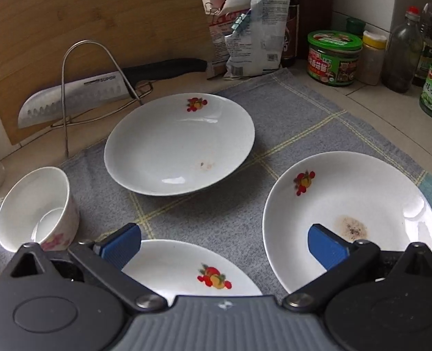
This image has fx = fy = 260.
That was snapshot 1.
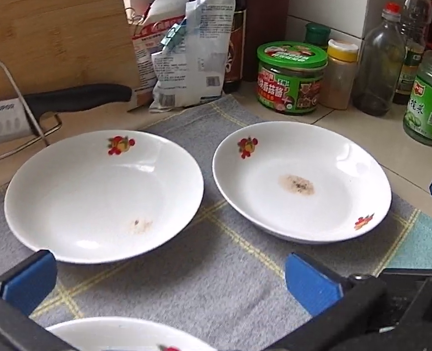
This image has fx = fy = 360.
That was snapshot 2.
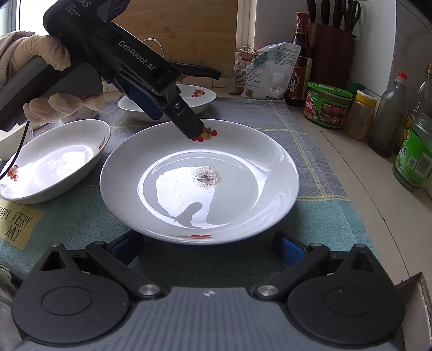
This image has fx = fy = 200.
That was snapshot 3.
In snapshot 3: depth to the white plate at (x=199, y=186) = 0.193 m
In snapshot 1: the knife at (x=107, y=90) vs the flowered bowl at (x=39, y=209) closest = the flowered bowl
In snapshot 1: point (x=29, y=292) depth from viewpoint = 0.054 m
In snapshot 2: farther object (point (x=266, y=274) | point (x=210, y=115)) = point (x=210, y=115)
